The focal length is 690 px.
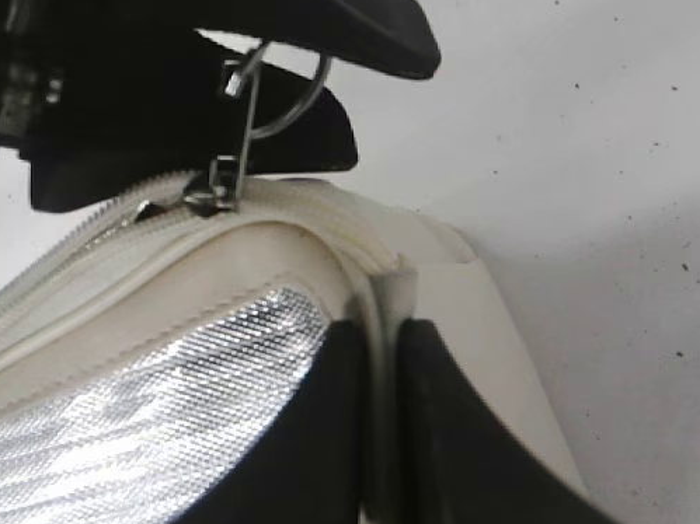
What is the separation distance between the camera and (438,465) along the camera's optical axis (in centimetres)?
7.7

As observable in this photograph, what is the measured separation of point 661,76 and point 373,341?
0.15m

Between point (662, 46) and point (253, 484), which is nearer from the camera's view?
point (253, 484)

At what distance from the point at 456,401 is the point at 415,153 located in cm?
15.9

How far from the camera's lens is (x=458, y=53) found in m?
0.23

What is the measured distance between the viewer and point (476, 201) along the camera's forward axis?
0.762 ft

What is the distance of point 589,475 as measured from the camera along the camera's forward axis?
0.737 feet

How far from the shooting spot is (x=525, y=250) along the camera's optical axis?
22.7cm

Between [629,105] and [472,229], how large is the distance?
0.211ft

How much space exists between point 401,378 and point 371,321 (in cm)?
2.1

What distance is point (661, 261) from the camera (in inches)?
8.42

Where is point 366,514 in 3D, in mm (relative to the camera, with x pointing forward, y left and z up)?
(102, -3, -37)

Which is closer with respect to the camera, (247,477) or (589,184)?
(247,477)

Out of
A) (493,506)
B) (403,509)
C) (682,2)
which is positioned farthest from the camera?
(682,2)

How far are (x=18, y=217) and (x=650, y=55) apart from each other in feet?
0.83

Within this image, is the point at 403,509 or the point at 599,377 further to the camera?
the point at 599,377

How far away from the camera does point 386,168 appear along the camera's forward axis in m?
0.24

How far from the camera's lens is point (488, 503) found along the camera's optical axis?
0.226 ft

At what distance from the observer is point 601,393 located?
0.22 meters

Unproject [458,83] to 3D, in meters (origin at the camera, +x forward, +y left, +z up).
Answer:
(0.234, -0.037, 0.062)

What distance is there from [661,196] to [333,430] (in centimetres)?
16.8

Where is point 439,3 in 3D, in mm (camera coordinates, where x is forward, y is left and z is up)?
(235, -31, 90)

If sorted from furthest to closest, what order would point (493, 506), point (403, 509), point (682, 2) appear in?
point (682, 2)
point (403, 509)
point (493, 506)
